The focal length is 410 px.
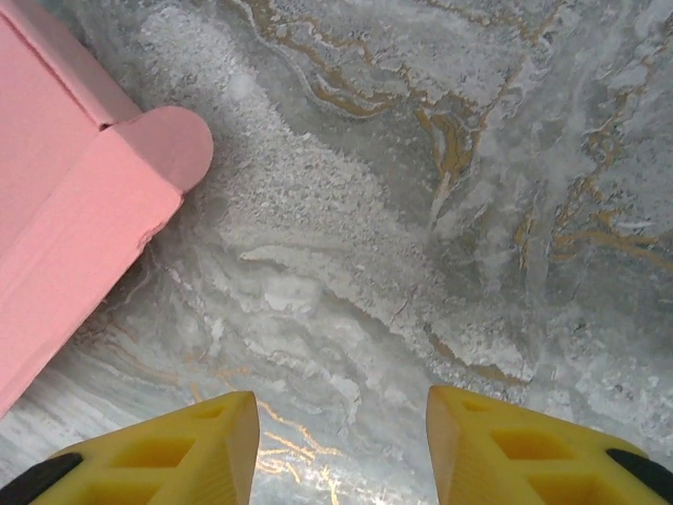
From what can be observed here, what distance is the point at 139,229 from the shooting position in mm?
148

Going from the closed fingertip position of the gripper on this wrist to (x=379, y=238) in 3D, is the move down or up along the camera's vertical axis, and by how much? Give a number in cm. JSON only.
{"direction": "up", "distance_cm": 4.1}

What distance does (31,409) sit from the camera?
8.00 inches

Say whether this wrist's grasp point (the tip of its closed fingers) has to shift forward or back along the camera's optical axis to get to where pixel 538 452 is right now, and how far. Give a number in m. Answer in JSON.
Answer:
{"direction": "back", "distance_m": 0.021}

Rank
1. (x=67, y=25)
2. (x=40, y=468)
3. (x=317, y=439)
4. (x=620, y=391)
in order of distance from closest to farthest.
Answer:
(x=40, y=468) → (x=620, y=391) → (x=317, y=439) → (x=67, y=25)

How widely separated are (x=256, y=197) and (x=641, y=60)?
0.484 feet

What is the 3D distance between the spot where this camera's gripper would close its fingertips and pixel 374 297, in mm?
69

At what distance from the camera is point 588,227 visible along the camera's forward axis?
13.9cm

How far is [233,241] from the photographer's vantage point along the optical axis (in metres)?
0.176

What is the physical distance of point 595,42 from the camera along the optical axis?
0.462 feet

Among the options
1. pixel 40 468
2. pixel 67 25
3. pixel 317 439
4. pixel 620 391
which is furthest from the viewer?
pixel 67 25

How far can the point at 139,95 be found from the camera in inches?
7.63

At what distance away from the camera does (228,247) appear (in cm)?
17.7

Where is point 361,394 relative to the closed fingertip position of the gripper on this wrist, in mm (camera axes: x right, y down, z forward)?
(8, 19, 64)

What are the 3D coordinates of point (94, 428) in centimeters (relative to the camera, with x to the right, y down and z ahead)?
(-11.5, 8.3, 19.2)

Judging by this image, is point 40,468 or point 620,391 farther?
point 620,391

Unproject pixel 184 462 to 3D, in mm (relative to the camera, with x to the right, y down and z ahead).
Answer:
(-24, 32, 63)

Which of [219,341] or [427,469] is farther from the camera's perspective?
[219,341]

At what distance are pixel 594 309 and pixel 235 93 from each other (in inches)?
6.47

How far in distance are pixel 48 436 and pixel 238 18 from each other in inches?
8.57

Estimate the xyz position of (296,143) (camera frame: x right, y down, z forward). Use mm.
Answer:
(-17, -45, 170)

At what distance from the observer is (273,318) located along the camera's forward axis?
16.9 centimetres

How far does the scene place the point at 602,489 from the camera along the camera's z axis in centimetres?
5.7

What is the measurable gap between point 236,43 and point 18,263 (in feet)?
0.416

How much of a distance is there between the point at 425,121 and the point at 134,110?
0.380ft

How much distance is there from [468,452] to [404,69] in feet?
0.456

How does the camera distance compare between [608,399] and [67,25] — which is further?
[67,25]
